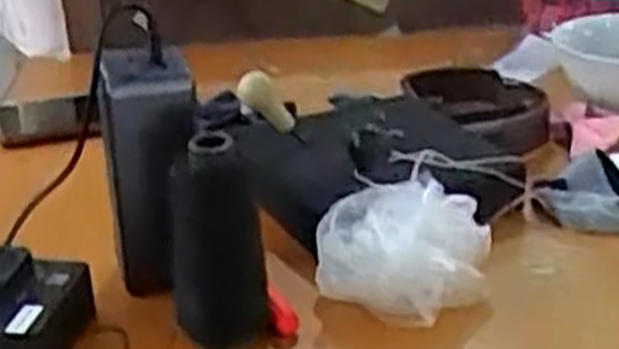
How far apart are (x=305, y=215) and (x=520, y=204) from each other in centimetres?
13.9

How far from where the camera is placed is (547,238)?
2.239ft

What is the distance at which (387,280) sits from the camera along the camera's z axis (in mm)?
575

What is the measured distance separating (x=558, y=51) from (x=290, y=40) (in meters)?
0.33

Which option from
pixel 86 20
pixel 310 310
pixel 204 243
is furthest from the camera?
pixel 86 20

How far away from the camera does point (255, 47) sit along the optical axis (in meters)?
1.16

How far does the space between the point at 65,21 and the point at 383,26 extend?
1.042 ft

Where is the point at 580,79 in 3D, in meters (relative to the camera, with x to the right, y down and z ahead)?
(0.213, -0.074, 0.870)

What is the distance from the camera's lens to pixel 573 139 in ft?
2.63

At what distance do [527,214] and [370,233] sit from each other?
0.15 metres

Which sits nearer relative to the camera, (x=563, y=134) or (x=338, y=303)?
(x=338, y=303)

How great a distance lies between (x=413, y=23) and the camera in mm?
1142

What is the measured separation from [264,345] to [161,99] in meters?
0.14

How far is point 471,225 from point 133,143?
0.19m

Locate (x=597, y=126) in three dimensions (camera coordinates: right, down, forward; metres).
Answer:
(0.207, -0.035, 0.795)

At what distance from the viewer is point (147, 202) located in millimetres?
581

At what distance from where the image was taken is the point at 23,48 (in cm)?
111.8

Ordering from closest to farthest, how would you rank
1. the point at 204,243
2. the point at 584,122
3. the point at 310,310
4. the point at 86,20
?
the point at 204,243
the point at 310,310
the point at 584,122
the point at 86,20

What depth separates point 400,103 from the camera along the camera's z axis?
82.3cm

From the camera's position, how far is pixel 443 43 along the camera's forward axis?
1022mm

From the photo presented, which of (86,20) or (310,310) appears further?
(86,20)

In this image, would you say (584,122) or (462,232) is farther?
(584,122)

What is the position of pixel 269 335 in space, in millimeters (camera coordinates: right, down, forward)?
(-21, 83, 567)
